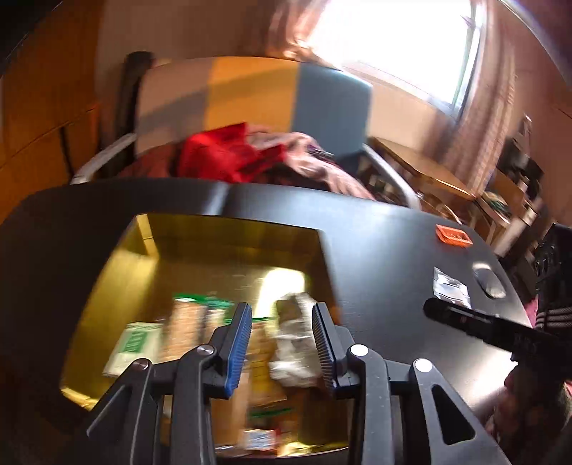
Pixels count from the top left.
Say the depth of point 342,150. 94.0 cm.
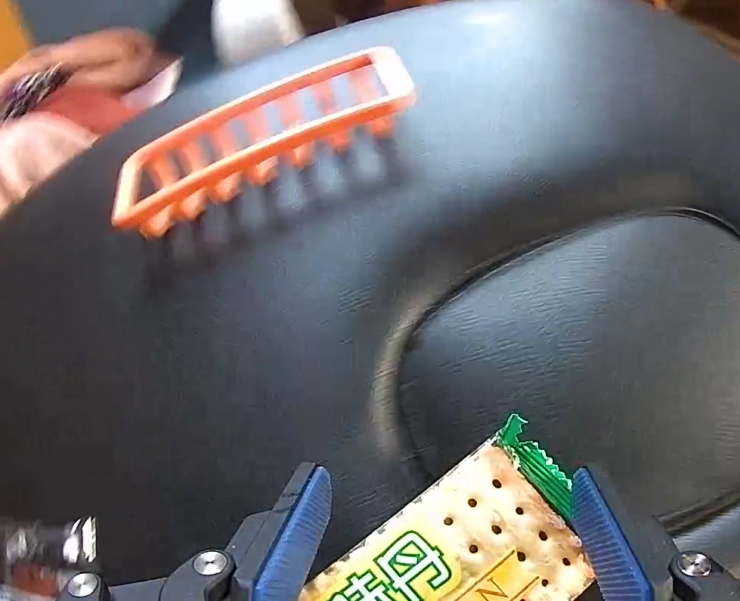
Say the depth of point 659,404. 12.6 cm.
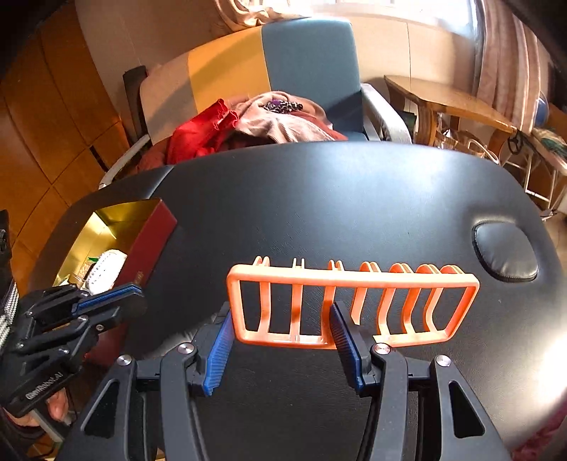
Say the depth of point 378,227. 26.6 cm.
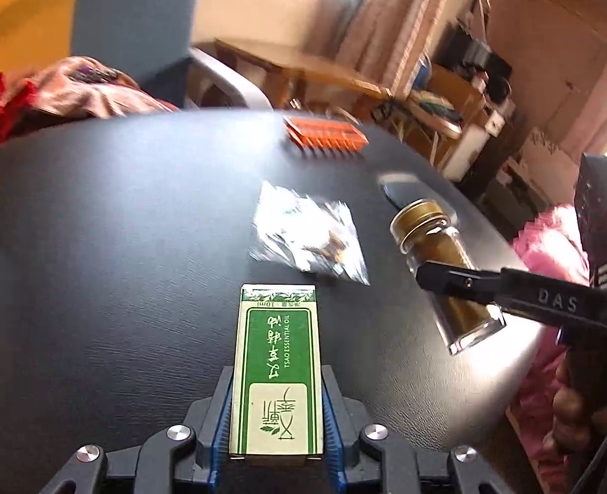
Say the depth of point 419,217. 21.1 cm.
